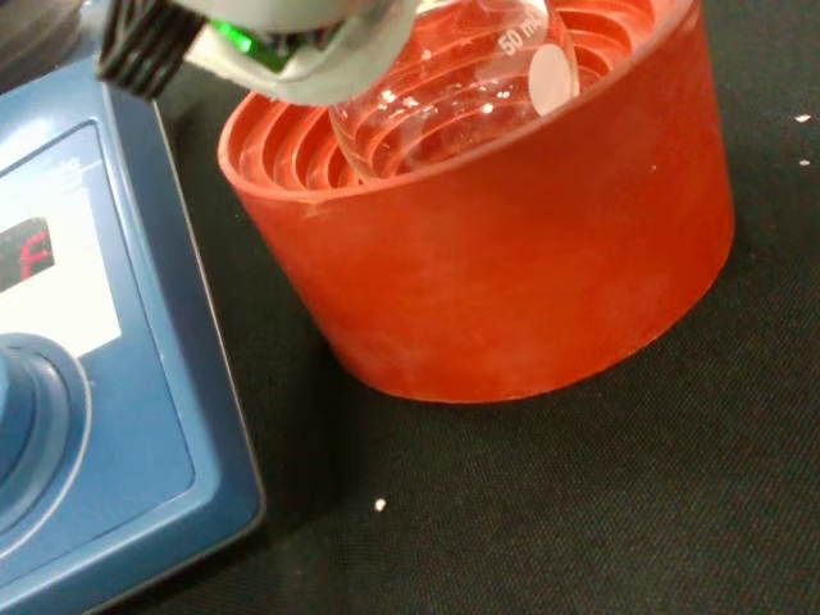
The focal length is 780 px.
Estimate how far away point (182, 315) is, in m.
0.137
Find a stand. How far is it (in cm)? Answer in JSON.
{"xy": [514, 255], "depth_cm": 12.3}
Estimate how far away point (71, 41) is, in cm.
22.8
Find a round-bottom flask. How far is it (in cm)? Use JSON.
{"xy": [447, 103], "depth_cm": 13.9}
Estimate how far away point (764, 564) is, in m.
0.104
